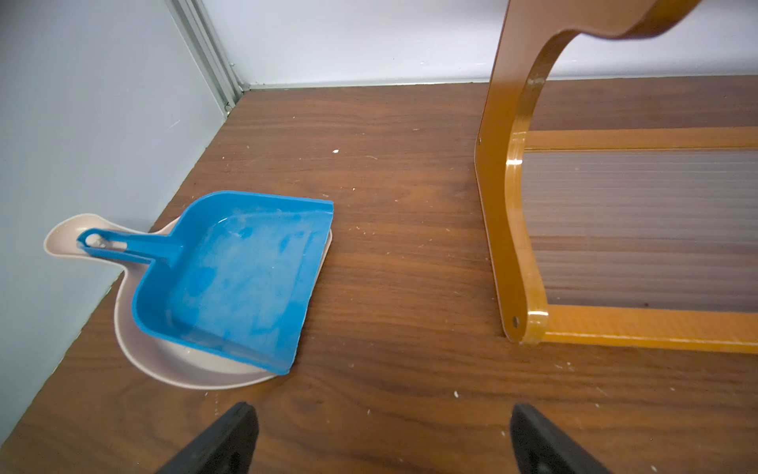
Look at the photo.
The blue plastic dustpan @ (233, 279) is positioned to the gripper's left.
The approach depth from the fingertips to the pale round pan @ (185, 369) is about 6.0 cm.
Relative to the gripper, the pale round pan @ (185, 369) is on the left.
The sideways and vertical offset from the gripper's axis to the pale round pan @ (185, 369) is 12.5 cm left and 5.2 cm down.
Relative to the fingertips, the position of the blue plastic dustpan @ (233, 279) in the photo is higher.
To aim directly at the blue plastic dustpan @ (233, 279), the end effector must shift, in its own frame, down.
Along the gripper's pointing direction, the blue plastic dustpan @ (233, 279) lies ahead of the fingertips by 11.5 cm.
